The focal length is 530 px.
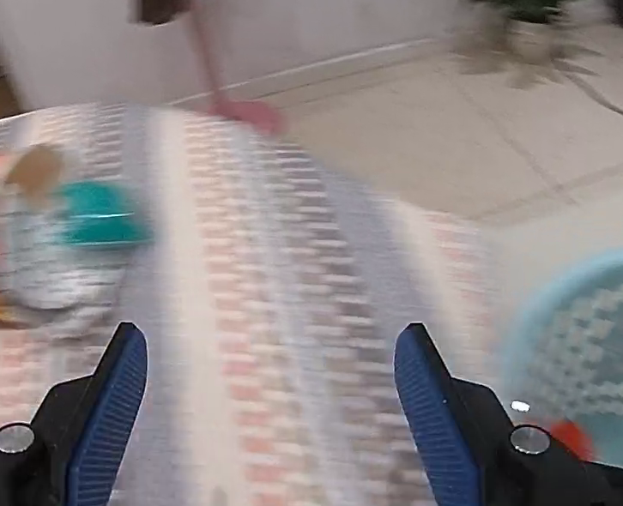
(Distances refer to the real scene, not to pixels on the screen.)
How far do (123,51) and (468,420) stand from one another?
187.2cm

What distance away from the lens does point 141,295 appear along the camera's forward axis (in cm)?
26.3

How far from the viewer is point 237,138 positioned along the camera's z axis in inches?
13.26

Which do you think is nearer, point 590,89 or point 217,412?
point 217,412

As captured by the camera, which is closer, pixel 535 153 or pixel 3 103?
pixel 535 153

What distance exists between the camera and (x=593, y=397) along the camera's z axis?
415 millimetres

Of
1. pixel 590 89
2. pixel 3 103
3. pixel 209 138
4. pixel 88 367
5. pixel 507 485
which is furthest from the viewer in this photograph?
pixel 3 103

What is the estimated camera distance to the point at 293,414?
205 millimetres

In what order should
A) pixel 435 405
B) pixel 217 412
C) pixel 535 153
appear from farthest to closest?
pixel 535 153 > pixel 217 412 > pixel 435 405

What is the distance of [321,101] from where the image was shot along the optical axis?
181.0 cm

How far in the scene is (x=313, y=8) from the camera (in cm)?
173.6

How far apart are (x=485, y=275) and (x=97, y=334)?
0.202 meters

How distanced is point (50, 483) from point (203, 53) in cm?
163.0

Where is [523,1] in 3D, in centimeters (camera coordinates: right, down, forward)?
(75.9, -86.3, 159.7)

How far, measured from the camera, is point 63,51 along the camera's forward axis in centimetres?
161.1

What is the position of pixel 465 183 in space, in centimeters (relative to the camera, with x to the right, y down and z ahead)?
(42.4, -18.4, 140.1)

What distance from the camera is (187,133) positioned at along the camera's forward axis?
0.350m

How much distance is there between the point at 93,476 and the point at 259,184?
238 millimetres

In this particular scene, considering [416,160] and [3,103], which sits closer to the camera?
[416,160]

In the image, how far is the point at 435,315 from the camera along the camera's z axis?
0.232 meters

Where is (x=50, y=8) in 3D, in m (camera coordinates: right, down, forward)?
(-0.883, -0.823, 1.495)

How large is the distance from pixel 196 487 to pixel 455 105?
5.479ft

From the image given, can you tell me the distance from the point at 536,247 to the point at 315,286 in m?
0.518
